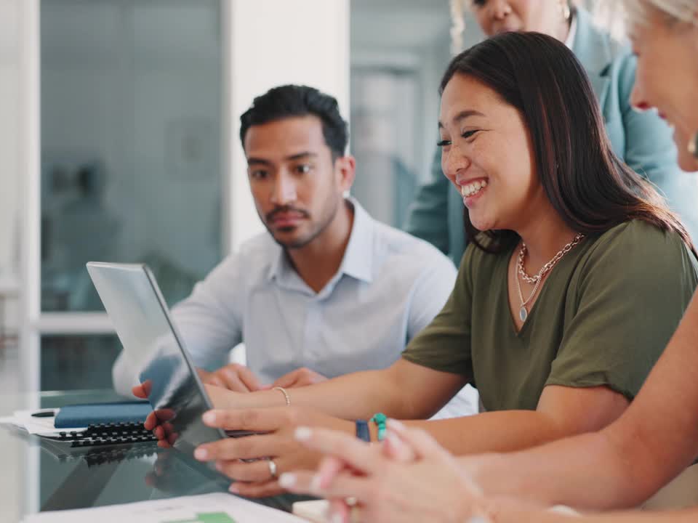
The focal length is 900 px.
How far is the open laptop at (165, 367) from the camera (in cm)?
122.4
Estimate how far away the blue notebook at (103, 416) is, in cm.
156.1
